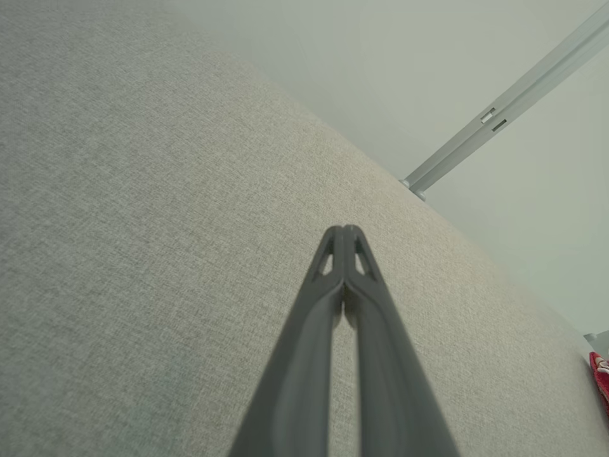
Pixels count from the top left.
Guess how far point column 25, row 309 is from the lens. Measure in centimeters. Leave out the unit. 12.9
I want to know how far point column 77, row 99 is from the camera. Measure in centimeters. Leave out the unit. 19.5
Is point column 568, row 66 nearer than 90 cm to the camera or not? yes
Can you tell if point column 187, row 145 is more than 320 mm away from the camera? no
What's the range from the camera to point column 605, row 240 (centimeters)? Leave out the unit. 76.3
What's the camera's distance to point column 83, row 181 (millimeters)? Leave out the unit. 168
